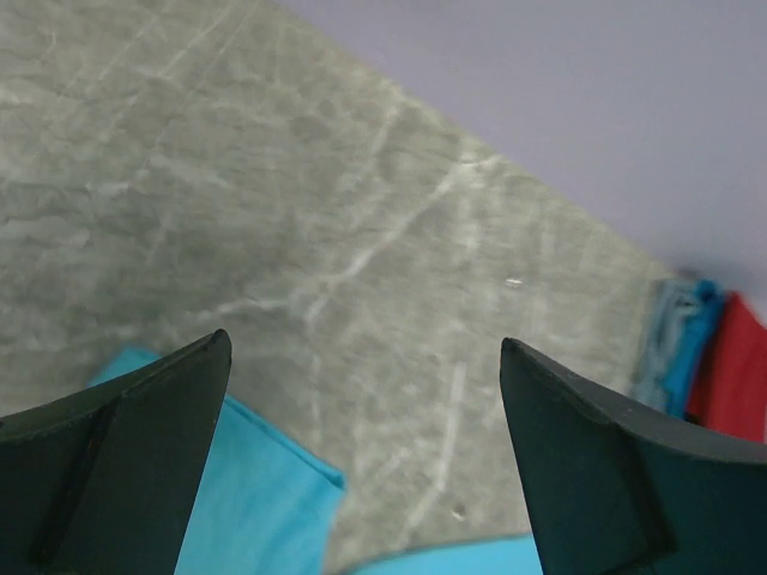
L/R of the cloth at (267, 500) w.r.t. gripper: left
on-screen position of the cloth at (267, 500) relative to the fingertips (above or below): below
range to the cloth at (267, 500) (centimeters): 27.1
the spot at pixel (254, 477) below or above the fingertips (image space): below
